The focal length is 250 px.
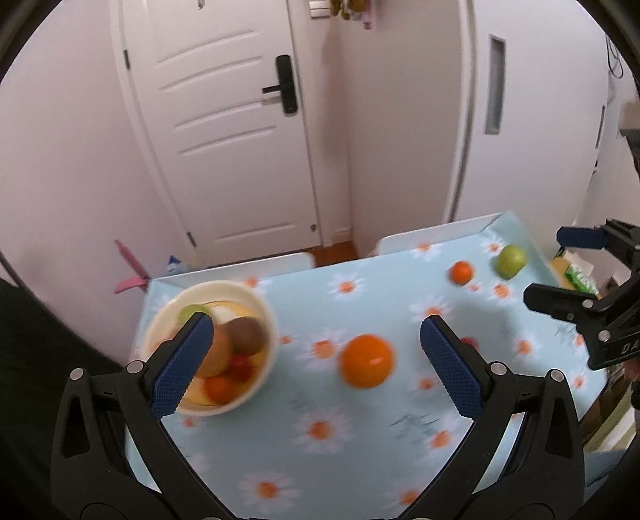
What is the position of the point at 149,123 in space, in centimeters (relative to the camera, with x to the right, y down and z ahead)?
(-79.1, -56.6, 84.4)

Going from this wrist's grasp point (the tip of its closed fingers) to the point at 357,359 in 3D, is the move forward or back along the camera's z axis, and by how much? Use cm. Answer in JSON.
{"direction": "forward", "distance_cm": 9.5}

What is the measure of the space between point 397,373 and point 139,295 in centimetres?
100.3

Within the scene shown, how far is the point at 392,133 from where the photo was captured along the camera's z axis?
0.611 m

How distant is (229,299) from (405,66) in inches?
22.95

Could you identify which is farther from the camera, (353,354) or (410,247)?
(410,247)

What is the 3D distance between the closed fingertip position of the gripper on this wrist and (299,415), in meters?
0.180

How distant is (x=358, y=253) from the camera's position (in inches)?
55.46

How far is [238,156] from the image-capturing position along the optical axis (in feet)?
3.501

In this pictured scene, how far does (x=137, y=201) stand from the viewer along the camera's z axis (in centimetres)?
88.0

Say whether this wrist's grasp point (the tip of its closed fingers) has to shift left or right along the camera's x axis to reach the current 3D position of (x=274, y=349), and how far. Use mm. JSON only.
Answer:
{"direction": "left", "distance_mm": 49}

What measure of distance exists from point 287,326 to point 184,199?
1118 mm

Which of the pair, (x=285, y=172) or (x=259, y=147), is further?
(x=285, y=172)

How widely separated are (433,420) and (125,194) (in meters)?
1.189

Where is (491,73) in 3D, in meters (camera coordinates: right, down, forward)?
(0.299, -0.297, 0.267)

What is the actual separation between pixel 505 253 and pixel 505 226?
0.286 ft

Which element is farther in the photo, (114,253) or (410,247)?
(114,253)

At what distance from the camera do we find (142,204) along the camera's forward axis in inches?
36.29

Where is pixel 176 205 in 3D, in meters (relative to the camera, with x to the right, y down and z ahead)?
(-0.761, -0.209, 1.155)

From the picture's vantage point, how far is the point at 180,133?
925 millimetres

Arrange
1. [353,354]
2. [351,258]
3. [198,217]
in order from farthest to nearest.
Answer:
[351,258]
[198,217]
[353,354]

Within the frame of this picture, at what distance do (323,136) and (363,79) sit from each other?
1.345ft

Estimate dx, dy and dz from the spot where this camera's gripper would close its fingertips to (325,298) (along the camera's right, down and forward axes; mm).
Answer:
(10, 41, 211)

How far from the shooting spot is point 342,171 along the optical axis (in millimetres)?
1211

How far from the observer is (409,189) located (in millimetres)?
602

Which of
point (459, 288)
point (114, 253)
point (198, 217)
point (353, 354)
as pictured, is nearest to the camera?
point (353, 354)

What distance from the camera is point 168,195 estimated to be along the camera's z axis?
1097 mm
